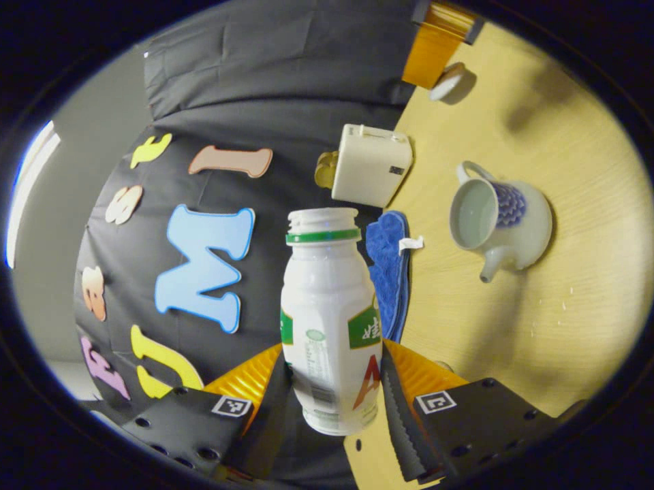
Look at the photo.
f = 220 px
Input: Is it the case that the spot at pixel [214, 324] lies farther from the camera than the spot at pixel [182, 157]?
Output: Nope
Input: 20 cm — is the spot at pixel [311, 239] closer than that to the camera?
Output: Yep
Input: Need the farther of the spot at pixel [287, 131] and the spot at pixel [267, 344] from the camera.
Output: The spot at pixel [287, 131]
Input: Seen from the camera, which is farther off, the spot at pixel [221, 320] or the spot at pixel [307, 214]?
Output: The spot at pixel [221, 320]
Input: Checking: how far is the spot at pixel [182, 157] from the spot at pixel [287, 131]?
Output: ~43.0 cm
